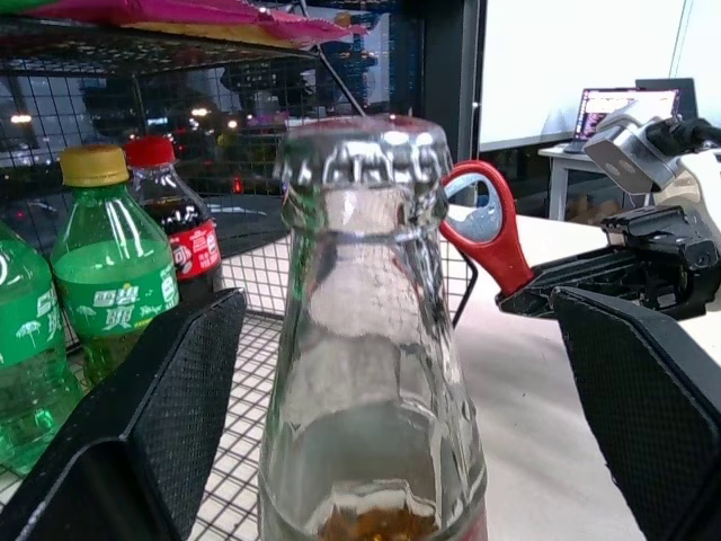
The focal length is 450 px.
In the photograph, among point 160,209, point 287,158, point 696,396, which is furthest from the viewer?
point 160,209

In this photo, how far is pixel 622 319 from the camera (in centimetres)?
7.8

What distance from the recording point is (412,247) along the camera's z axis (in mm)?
89

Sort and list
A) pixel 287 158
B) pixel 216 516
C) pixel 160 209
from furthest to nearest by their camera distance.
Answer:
pixel 160 209 → pixel 216 516 → pixel 287 158

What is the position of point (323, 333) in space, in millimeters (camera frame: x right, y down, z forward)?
(-7, 12, 88)

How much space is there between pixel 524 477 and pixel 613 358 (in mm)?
184

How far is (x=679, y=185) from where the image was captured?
218mm

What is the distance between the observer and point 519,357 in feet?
1.034

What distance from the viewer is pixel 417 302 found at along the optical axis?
0.092m

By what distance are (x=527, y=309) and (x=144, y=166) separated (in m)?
0.254

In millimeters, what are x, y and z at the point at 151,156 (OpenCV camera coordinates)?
(-138, -75, 291)

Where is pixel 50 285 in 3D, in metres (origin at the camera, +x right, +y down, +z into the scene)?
(-0.160, 0.008, 0.226)

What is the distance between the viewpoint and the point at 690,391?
0.062 m

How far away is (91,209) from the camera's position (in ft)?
0.768

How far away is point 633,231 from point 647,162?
3.5 cm

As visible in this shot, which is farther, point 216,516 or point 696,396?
point 216,516

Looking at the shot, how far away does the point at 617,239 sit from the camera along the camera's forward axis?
228 mm

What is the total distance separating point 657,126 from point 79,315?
312mm

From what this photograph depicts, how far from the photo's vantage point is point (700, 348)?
0.224 ft

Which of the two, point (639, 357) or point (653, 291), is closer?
point (639, 357)

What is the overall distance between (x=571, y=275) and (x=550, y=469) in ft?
0.340

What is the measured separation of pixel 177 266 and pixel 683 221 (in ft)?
0.959

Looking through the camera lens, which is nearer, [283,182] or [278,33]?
[283,182]
